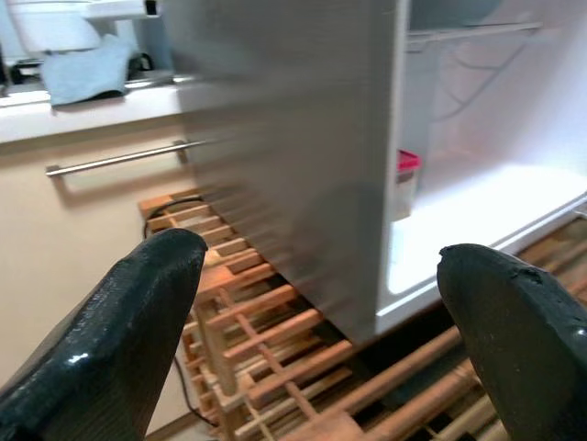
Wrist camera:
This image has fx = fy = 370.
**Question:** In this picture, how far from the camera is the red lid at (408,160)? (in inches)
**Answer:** about 16.4 inches

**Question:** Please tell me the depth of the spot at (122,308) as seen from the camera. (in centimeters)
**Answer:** about 6.2 centimeters

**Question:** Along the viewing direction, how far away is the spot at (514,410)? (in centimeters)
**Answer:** about 7.5 centimeters

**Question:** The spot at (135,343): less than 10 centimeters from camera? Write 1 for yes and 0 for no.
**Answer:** 1

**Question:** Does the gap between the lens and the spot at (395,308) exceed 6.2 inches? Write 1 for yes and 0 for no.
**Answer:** 1

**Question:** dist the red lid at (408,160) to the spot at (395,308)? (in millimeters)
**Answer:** about 180 millimeters

